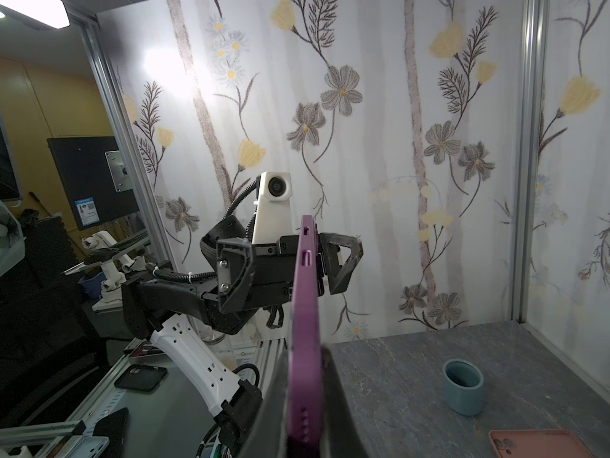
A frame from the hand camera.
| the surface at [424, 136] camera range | 0.674 m. |
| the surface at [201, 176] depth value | 0.719 m. |
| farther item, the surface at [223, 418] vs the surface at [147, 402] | The surface at [147, 402]. |
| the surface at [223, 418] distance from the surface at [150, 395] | 0.426 m. |
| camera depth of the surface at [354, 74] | 0.633 m. |
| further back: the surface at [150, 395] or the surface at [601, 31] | The surface at [150, 395]. |
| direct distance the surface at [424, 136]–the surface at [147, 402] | 1.013 m. |
